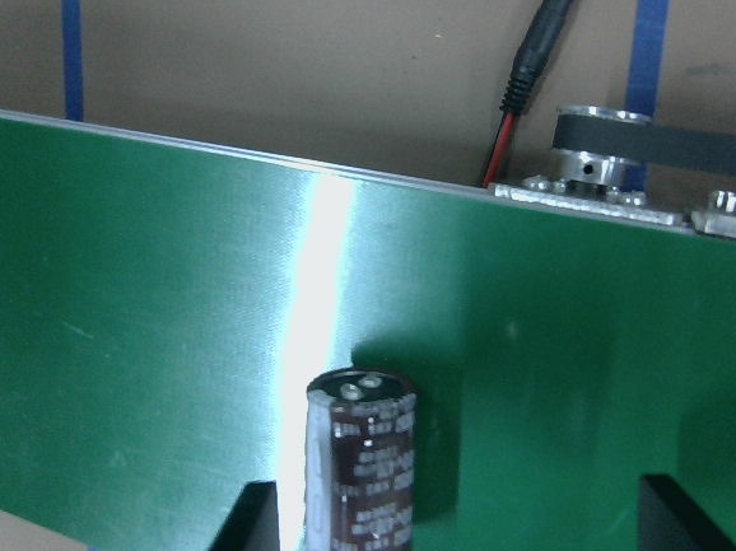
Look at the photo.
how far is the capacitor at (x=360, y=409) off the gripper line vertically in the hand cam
Up by 1.0 inches.
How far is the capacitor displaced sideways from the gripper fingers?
Left by 1.0 inches.
